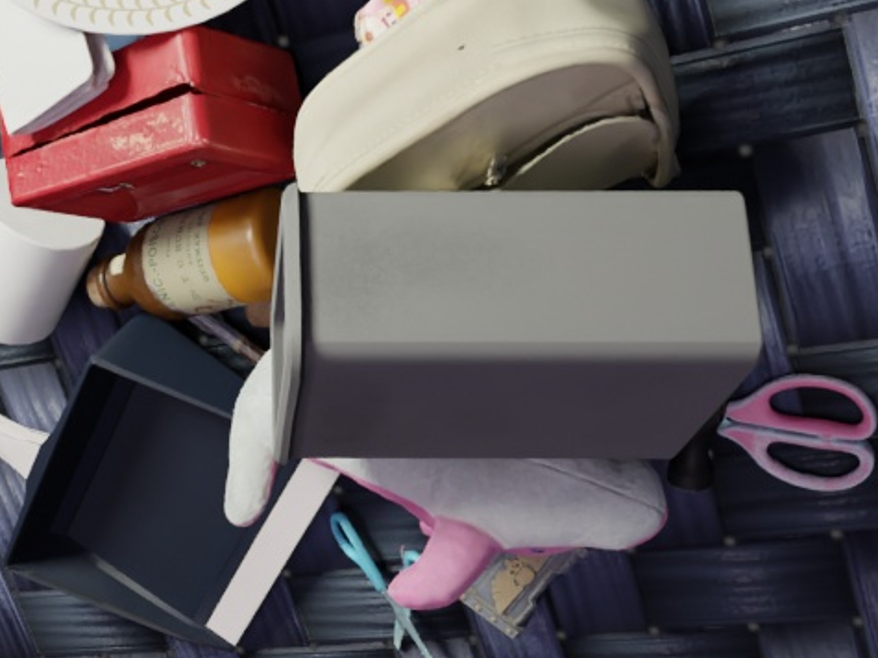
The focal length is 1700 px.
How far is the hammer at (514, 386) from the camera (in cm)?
105.0
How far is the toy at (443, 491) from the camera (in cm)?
102.4
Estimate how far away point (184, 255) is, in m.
1.061
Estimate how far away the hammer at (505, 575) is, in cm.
111.9
